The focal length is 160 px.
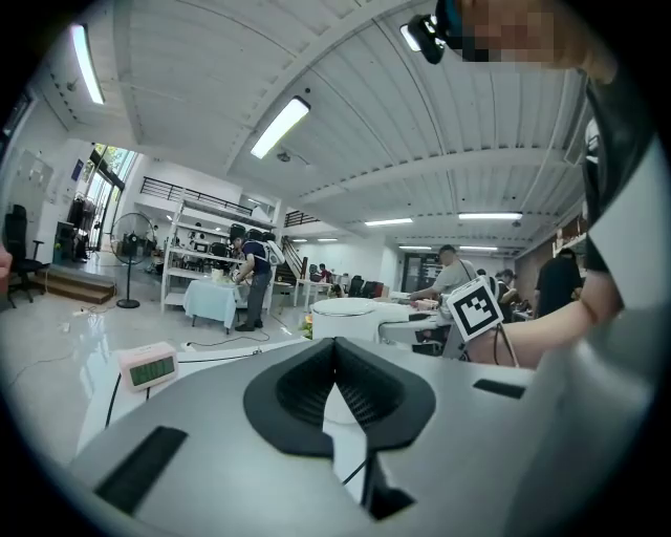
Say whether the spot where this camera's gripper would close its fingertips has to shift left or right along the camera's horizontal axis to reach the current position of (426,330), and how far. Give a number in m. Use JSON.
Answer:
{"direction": "right", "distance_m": 0.138}

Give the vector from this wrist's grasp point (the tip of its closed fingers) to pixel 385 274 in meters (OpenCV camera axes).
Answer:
(1.617, 0.276, 4.702)

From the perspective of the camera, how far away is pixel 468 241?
12.670ft

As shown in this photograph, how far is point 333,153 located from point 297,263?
4.182 metres

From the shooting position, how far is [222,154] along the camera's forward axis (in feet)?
7.053

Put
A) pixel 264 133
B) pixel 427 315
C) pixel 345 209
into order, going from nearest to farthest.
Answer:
pixel 427 315 → pixel 264 133 → pixel 345 209

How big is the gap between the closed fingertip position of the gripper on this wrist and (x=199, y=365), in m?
0.451

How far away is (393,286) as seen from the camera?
16.121 ft

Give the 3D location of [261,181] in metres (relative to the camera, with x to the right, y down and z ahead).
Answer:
(-1.596, -1.820, 3.105)

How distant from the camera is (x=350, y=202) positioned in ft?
12.054

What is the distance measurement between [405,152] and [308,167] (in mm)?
1413

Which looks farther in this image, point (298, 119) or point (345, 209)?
point (345, 209)

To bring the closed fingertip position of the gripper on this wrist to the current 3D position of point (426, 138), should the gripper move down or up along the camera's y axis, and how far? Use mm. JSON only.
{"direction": "up", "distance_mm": 1591}

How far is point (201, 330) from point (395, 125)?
3.539 metres

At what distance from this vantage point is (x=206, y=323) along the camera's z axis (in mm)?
1880

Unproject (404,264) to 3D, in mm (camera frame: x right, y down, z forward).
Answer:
(2362, 35, 5019)

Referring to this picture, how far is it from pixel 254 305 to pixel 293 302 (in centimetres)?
218.3

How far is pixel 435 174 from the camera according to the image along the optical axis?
2.060 m

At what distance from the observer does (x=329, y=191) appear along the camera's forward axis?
3.133m

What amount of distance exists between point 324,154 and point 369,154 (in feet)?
2.276

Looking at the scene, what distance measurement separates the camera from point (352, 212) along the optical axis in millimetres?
4196

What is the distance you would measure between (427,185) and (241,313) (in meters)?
3.959

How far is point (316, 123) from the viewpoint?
1.567m

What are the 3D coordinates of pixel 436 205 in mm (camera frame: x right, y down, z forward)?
(2204, -1257, 2914)

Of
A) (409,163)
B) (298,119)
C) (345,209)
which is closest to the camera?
(298,119)

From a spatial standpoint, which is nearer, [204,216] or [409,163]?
[409,163]
